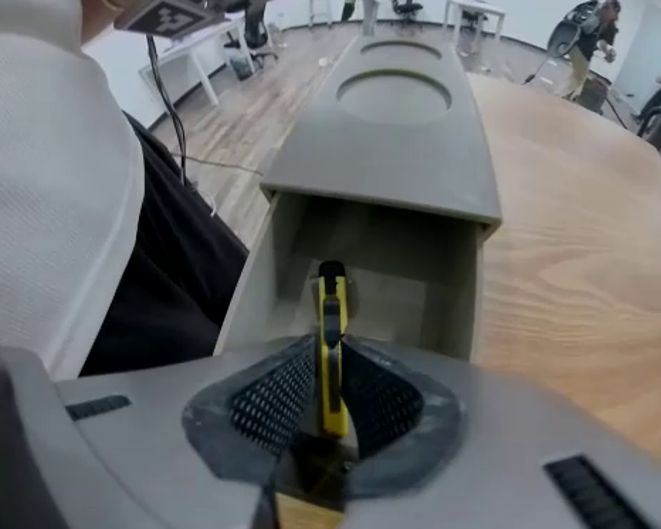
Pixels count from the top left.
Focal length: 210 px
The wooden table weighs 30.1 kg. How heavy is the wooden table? The wooden table weighs 30.1 kg.
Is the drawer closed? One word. No
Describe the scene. A gripper with dark, textured fingers holds a yellow and black utility knife at an open grey drawer on a wooden table. Someone in a white top and black trousers is close by on the left. Behind are white desks, office chairs and another person in a room with a wood-look floor.
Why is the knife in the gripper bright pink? It's yellow and black, not pink.
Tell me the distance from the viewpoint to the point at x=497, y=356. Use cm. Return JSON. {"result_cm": 12.2}
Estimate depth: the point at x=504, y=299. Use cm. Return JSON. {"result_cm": 13.3}
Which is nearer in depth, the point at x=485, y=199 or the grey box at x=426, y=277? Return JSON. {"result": "point at x=485, y=199"}
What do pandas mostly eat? Mostly bamboo
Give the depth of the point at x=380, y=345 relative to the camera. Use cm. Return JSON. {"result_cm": 9.8}
